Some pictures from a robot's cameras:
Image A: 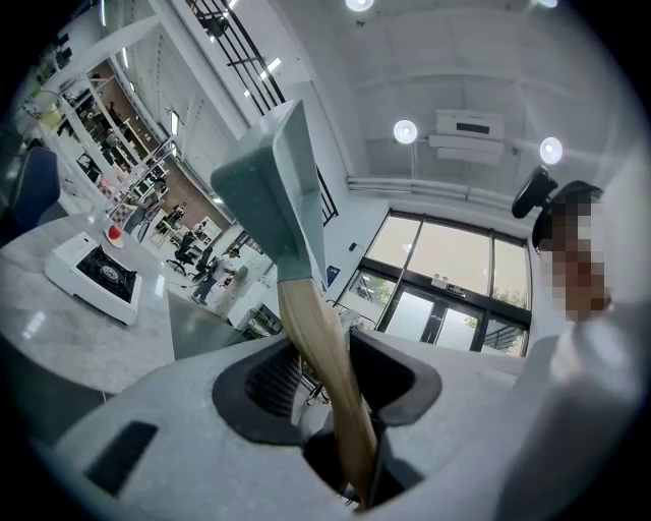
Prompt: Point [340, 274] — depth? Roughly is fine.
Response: 10 ft.

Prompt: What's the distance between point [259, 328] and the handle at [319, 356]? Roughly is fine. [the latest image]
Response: 8 ft.

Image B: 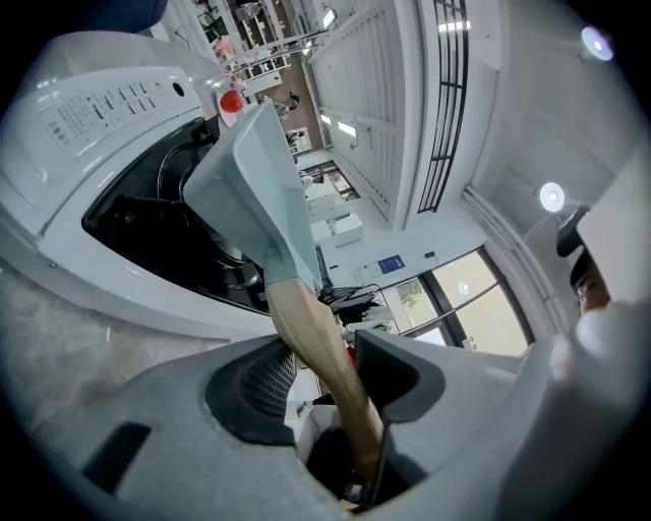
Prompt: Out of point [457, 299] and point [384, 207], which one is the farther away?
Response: Point [384, 207].

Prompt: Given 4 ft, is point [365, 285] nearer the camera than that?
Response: No.

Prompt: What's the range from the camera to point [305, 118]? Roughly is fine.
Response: 12 ft.

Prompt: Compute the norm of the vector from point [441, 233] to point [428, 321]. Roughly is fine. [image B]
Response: 6 ft.

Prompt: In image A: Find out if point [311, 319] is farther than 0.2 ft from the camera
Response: Yes.

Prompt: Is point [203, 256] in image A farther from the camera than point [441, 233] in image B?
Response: Yes.

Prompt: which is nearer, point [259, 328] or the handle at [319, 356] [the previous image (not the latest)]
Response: The handle at [319, 356].

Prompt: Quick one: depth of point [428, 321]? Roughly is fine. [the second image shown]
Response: 7 ft.

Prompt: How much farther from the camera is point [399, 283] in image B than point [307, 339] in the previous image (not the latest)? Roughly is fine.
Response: 8 ft.

